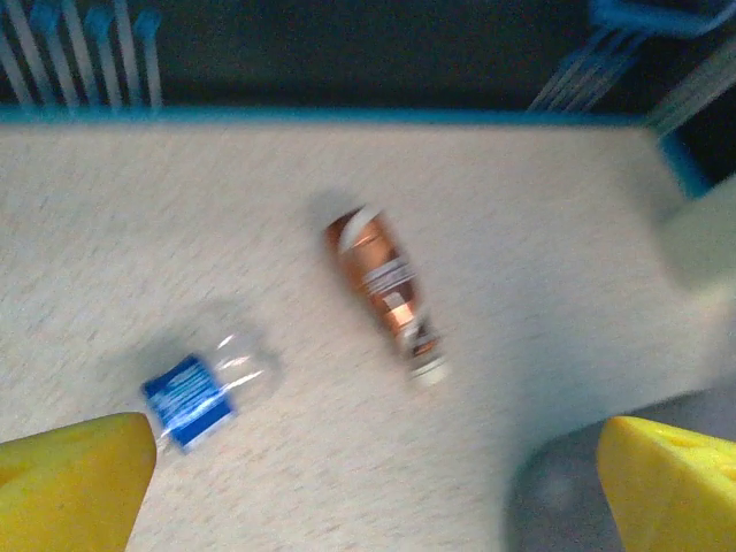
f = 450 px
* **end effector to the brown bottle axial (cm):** 26
